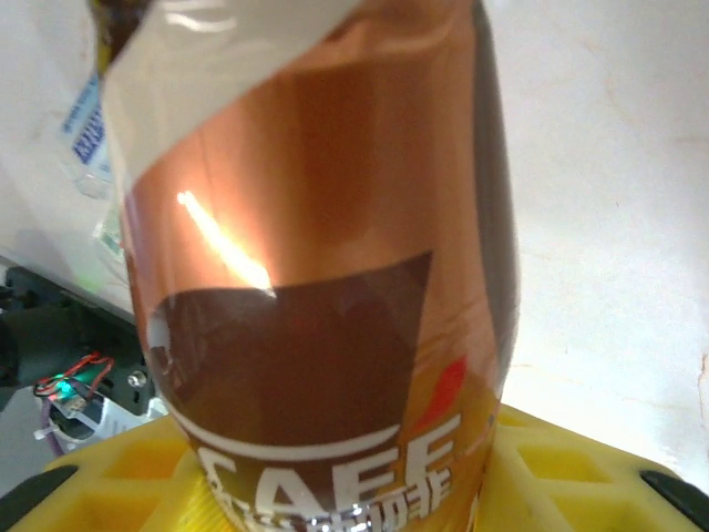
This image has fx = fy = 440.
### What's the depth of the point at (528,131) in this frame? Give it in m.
approx. 0.230 m

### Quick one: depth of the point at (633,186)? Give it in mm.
approx. 214 mm

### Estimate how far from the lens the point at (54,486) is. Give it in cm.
approx. 5.9 cm

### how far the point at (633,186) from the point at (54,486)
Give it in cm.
approx. 24.7 cm

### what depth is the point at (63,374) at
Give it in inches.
approx. 14.2 in

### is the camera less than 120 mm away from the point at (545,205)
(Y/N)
N

